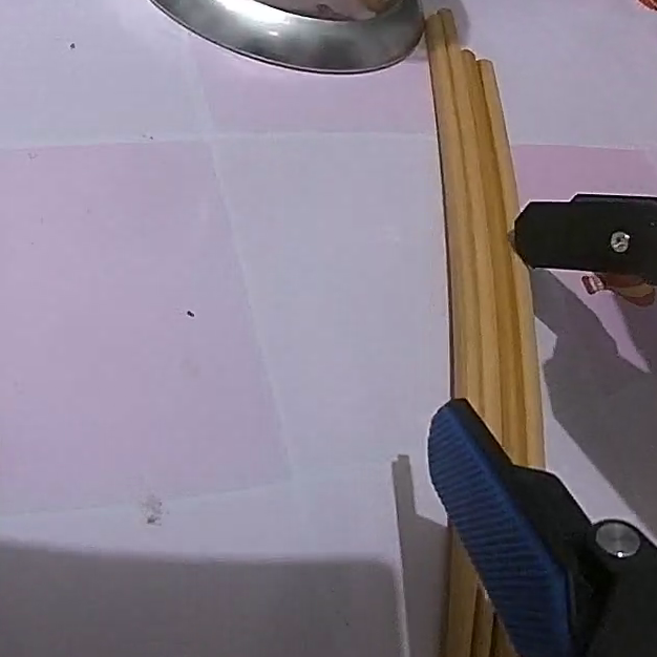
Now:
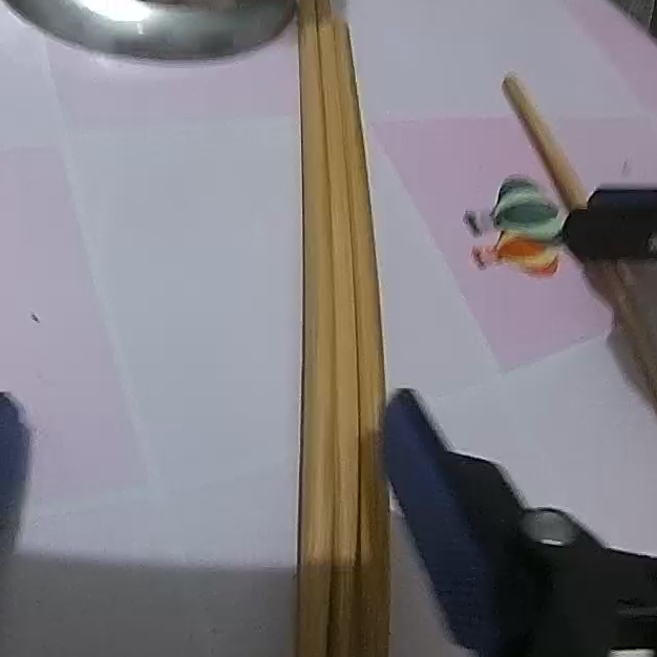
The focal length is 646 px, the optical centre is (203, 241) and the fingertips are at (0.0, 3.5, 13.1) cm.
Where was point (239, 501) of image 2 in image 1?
[378, 499]
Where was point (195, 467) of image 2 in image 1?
[338, 465]
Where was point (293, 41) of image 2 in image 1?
[423, 58]
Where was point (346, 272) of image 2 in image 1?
[490, 289]
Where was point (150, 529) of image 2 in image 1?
[293, 523]
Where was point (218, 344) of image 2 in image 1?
[362, 348]
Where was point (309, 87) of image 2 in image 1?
[443, 105]
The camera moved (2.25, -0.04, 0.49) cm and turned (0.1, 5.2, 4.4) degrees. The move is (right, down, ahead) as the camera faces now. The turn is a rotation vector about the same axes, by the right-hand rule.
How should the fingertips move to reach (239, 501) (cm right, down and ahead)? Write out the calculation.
In image 1: (378, 499)
Lens distortion: too large to triangulate
Estimated depth ≈ 12.9 cm
Right of the camera ≈ 0.8 cm
Down from the camera ≈ 5.5 cm
From the fingertips = (right, down, depth) − fingertips = (0.8, 5.5, 12.9) − (0.0, 3.5, 13.1) = (0.8, 2.0, -0.2) cm
Between the fingers? no
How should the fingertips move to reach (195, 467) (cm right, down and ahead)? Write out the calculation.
In image 1: (338, 465)
Lens distortion: too large to triangulate
Estimated depth ≈ 13.2 cm
Right of the camera ≈ -0.2 cm
Down from the camera ≈ 4.8 cm
From the fingertips = (right, down, depth) − fingertips = (-0.2, 4.8, 13.2) − (0.0, 3.5, 13.1) = (-0.2, 1.3, 0.1) cm
Between the fingers? maybe
